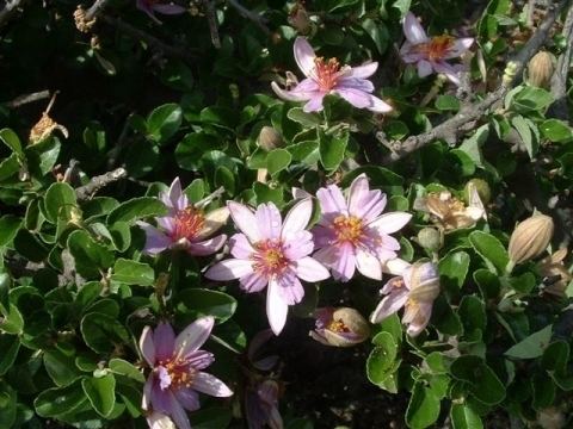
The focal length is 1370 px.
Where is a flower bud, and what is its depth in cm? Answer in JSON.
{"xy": [339, 327], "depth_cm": 43.9}
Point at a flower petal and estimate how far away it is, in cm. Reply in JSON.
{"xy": [276, 308], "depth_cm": 43.0}
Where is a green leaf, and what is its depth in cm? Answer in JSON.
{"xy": [205, 304], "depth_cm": 41.5}
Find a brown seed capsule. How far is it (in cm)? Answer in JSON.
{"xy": [530, 238], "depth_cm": 42.8}
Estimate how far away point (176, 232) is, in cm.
42.2
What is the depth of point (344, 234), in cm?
43.7
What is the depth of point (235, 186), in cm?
45.7
